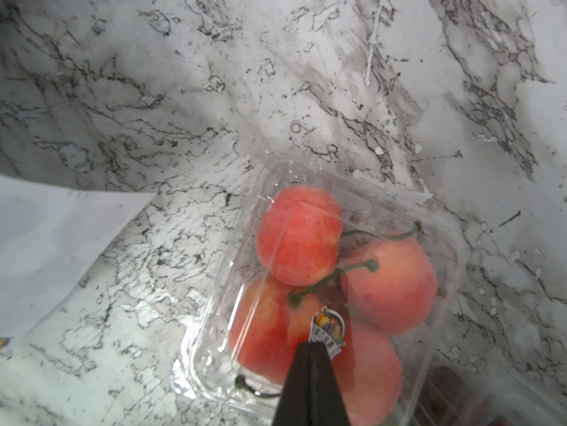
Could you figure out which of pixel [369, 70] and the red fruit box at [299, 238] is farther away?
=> Pixel [369, 70]
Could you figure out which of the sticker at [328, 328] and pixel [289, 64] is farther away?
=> Pixel [289, 64]
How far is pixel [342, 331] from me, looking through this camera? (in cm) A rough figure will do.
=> Around 11 centimetres
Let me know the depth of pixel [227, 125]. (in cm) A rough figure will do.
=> Around 15 centimetres
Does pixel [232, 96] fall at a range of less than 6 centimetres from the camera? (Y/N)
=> N
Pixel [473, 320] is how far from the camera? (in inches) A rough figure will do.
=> Around 6 inches
